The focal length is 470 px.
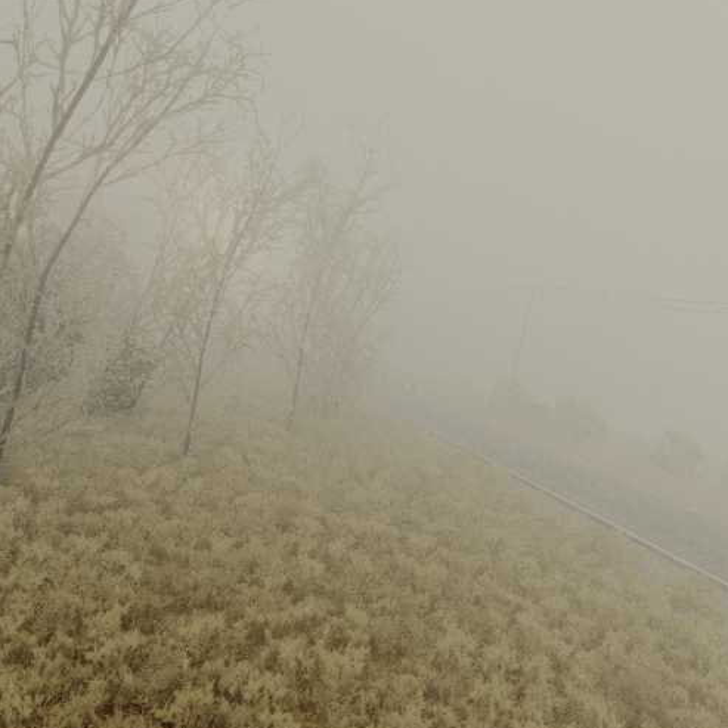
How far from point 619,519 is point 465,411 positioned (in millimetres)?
23374

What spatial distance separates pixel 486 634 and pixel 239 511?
5.44m

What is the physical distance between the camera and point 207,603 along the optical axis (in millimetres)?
8348

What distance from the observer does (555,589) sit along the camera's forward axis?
33.1 feet

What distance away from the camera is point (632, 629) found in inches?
366

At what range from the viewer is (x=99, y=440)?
14.5 m

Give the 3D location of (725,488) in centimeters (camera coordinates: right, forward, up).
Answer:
(2100, 2685, -716)

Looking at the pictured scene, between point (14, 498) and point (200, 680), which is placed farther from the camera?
point (14, 498)

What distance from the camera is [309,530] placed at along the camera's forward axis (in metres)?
11.0

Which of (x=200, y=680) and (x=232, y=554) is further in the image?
(x=232, y=554)

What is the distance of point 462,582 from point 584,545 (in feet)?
19.0

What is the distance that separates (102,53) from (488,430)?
2803 cm

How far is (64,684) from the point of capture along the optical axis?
5792 millimetres

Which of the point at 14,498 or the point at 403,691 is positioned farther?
the point at 14,498

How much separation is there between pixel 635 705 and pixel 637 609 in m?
3.18

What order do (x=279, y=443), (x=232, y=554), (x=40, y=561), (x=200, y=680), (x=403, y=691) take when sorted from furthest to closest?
(x=279, y=443), (x=232, y=554), (x=40, y=561), (x=403, y=691), (x=200, y=680)

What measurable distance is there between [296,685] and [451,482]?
441 inches

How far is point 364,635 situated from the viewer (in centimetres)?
785

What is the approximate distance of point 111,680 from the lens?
610cm

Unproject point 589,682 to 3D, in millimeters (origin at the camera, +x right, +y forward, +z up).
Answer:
(3499, 7499, -4877)

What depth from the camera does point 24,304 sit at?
1000cm

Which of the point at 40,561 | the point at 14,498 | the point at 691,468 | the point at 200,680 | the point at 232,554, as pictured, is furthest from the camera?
the point at 691,468
